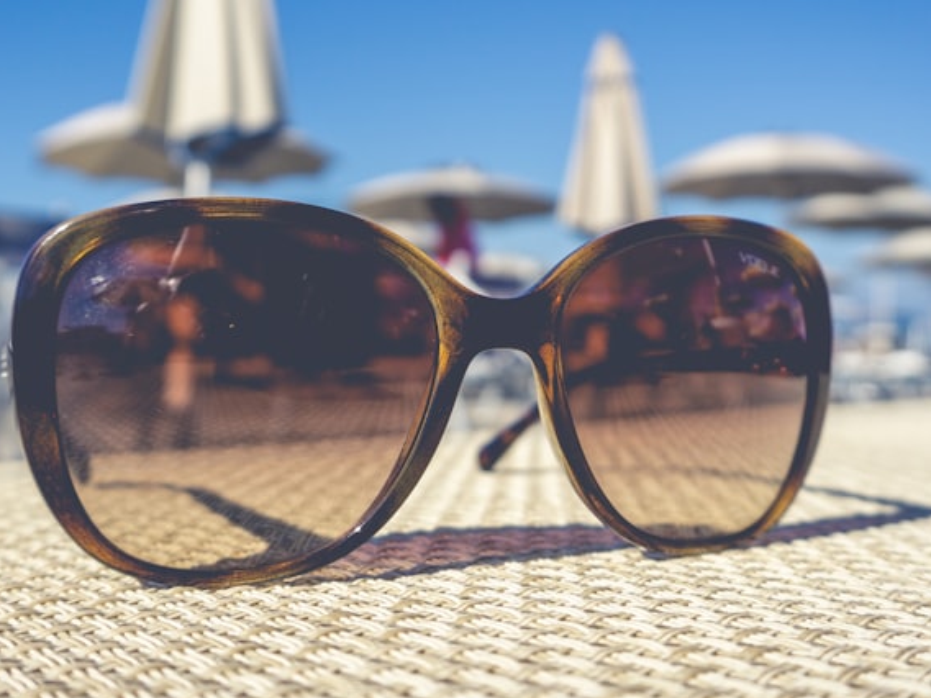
3D dist the tortoiseshell sunglasses frame at (456, 354) to the sunglasses at (371, 362) (mm): 14
the sunglasses at (371, 362) measured length (mm): 134
estimated width of the dark tinted lens at (236, 390) (mm): 56
length (the tortoiseshell sunglasses frame) (mm): 134
